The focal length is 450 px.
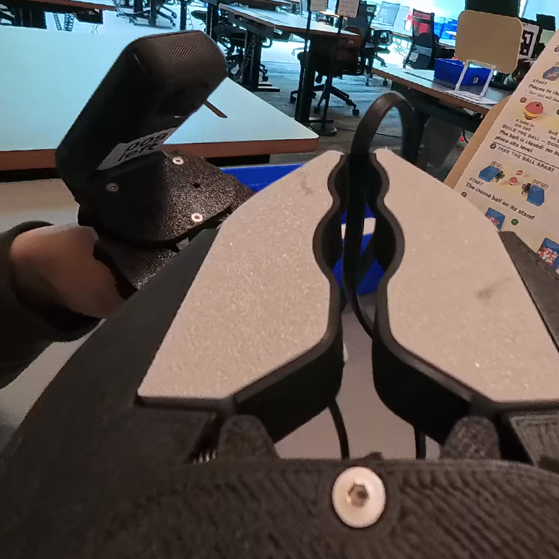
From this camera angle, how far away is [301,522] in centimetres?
5.5

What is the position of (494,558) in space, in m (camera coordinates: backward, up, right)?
(-0.050, -0.027, 0.022)

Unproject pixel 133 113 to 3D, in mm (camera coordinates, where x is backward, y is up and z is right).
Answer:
(-195, 73, -61)

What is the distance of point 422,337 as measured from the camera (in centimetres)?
7.3

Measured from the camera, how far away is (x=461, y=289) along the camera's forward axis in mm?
79

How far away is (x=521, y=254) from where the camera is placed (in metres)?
0.084

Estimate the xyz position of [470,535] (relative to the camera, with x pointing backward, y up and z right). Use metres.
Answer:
(-0.051, -0.026, 0.021)

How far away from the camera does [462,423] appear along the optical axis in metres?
0.063

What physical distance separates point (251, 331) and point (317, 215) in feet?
0.105

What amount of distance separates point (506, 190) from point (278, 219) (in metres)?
0.396

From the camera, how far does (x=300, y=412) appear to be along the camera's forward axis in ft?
0.261

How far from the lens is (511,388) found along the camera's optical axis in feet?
0.215

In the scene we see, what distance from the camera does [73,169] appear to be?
0.237m

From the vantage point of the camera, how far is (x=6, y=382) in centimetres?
32.4
